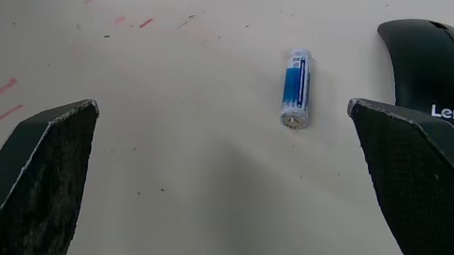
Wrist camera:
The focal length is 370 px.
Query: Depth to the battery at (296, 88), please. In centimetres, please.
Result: 18.6 centimetres.
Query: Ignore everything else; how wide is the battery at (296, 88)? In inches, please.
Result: 0.5 inches.
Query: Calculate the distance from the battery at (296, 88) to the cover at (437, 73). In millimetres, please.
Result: 69 millimetres.
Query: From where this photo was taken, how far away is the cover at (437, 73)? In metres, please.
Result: 0.179 metres.
